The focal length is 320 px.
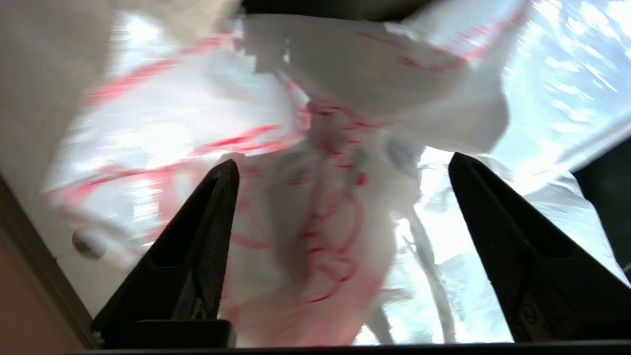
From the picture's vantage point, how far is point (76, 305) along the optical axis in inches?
22.98

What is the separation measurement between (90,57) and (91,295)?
415 mm

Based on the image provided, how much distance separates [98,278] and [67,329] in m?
0.11

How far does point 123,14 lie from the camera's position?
42.2cm

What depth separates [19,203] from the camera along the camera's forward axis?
536 mm

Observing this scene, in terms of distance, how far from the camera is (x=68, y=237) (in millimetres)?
546

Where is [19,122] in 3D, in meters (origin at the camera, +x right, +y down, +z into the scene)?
(-0.450, -0.091, 0.490)

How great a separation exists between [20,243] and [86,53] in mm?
342

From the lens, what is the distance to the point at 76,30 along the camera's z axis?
438mm

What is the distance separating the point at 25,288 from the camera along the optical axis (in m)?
0.53

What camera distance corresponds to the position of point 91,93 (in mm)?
460

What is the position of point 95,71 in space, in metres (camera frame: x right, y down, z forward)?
(-0.308, -0.156, 0.450)

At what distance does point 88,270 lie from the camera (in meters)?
0.56

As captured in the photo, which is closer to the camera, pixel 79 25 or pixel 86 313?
pixel 79 25

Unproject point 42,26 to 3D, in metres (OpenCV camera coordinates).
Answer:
(-0.376, -0.216, 0.443)

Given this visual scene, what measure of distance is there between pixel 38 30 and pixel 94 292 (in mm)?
431

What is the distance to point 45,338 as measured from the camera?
53.8 centimetres

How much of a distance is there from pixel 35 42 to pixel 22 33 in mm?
20

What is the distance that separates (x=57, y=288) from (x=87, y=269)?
6.5cm
